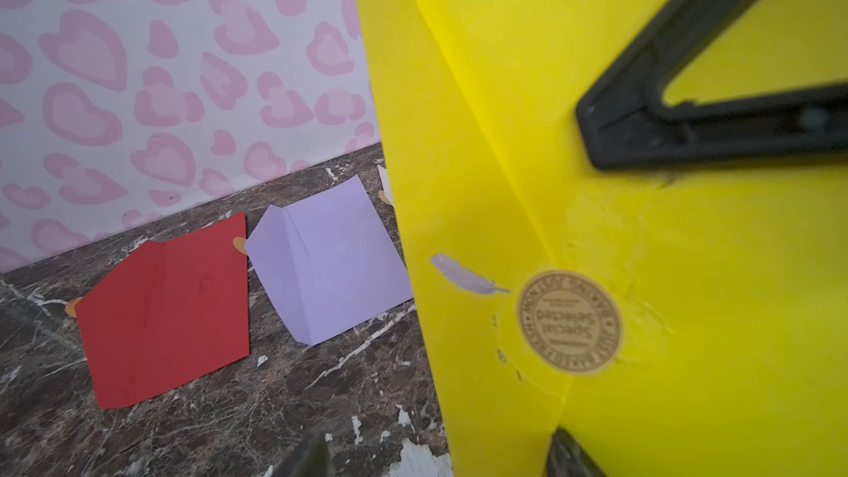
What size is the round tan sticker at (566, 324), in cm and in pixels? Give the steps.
Physical size ~ 2.2 cm
Opposite edges: (537, 354), (601, 290)
Size in pixels = sqrt((601 - 537)**2 + (354 - 290)**2) = 91 px
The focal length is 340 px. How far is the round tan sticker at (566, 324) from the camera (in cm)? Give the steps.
Depth = focal length * physical size / size in pixels = 340 * 2.2 / 91 = 8.2 cm
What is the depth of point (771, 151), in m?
0.055
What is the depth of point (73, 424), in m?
0.297
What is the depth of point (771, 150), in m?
0.055
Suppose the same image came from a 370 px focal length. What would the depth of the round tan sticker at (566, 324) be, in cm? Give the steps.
Depth = focal length * physical size / size in pixels = 370 * 2.2 / 91 = 8.9 cm
